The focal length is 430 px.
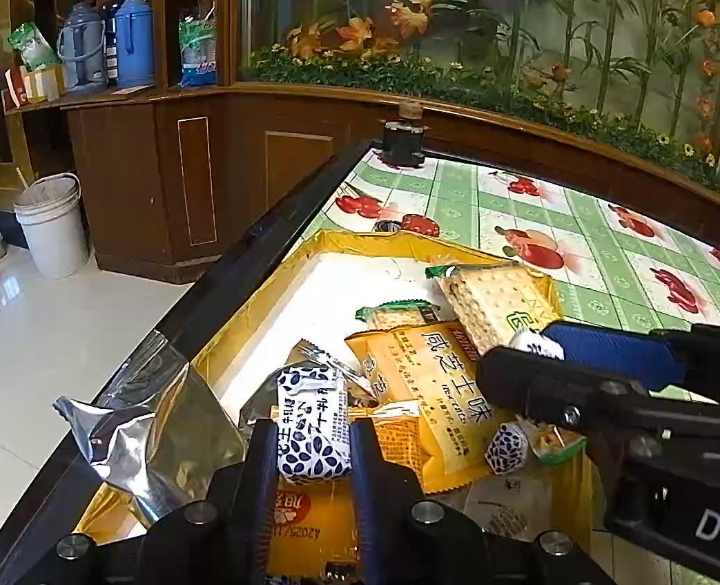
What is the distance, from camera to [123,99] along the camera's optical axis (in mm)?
1126

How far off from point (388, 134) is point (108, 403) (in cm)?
52.6

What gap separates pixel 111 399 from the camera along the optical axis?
0.138 m

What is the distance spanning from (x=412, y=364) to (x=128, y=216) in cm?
150.5

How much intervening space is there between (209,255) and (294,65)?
77.8 centimetres

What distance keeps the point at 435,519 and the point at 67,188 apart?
73.16 inches

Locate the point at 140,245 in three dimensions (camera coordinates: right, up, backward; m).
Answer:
(-0.823, 0.189, -1.454)

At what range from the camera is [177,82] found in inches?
49.43

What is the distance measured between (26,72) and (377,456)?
1927mm

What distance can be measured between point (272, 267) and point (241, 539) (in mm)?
258

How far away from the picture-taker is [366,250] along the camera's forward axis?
329 millimetres

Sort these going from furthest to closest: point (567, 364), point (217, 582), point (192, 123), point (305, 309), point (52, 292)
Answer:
point (52, 292)
point (192, 123)
point (305, 309)
point (567, 364)
point (217, 582)

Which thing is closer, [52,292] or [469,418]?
[469,418]

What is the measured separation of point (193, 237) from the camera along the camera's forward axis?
148.2 cm

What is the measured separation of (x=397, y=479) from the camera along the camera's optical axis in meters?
0.090

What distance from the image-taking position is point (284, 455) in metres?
0.108

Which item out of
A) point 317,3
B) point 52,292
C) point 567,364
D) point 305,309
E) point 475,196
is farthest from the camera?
point 52,292

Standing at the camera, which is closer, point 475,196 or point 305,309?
point 305,309

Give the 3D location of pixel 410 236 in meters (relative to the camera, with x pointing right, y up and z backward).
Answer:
(0.038, 0.042, -0.314)

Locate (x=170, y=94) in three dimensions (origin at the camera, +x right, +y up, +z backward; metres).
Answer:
(-0.583, 0.643, -1.156)

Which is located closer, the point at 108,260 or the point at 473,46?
the point at 473,46

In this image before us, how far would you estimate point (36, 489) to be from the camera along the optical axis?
158 mm

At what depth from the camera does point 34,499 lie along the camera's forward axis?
152 millimetres
